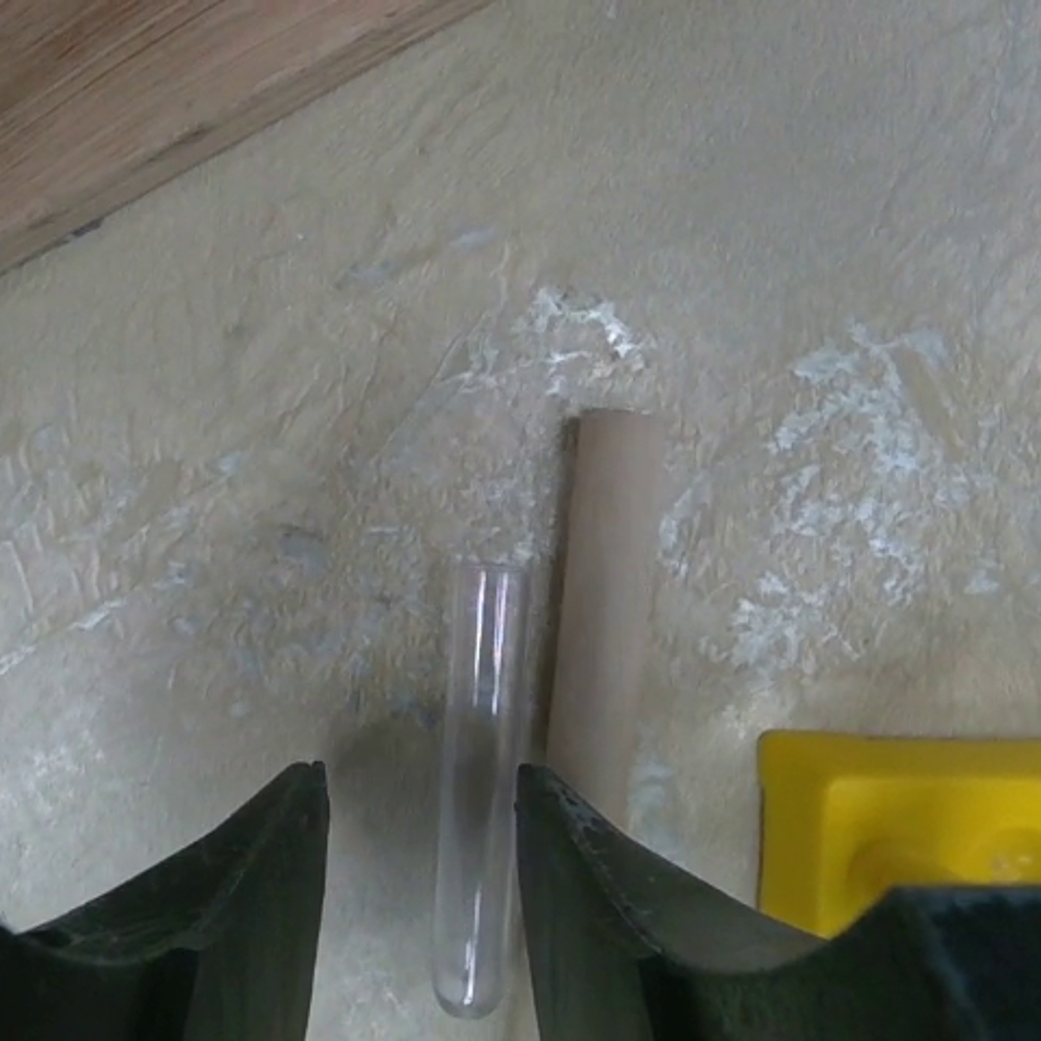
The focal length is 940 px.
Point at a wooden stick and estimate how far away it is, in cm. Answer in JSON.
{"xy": [612, 519], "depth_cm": 16.0}
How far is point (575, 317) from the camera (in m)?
0.158
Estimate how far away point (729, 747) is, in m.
0.165
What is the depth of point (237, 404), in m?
0.155
